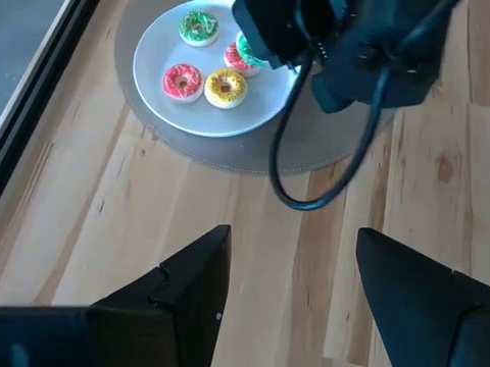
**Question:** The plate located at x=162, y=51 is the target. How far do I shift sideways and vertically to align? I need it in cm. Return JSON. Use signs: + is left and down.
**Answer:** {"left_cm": 15, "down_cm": -8}

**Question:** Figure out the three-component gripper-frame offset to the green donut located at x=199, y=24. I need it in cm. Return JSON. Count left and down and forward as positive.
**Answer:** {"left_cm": 10, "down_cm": -11, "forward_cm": 37}

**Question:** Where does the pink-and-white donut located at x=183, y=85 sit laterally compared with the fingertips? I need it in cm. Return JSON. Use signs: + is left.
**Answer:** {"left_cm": 12}

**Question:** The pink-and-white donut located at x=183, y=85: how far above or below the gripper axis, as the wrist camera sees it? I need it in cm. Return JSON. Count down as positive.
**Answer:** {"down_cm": -4}

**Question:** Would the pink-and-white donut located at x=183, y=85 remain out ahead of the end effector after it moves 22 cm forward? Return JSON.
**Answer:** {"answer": true}

